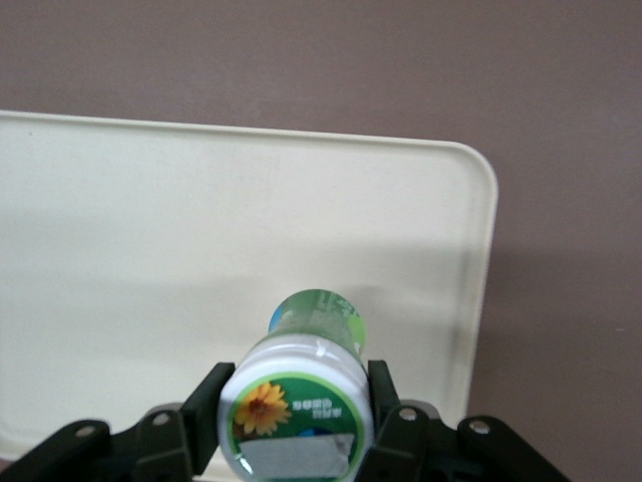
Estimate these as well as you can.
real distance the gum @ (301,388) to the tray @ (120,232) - 0.22 metres
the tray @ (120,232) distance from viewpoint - 0.28 metres
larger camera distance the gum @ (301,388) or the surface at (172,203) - the surface at (172,203)
